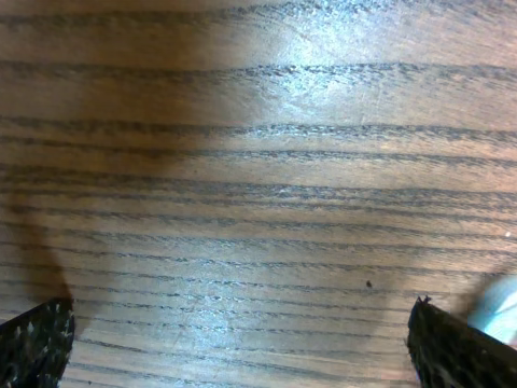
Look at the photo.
Q1. Is the gap between the fingertips and the small pale blue scrap located at [511, 307] smaller than 7 inches? Return a boolean.
A1. True

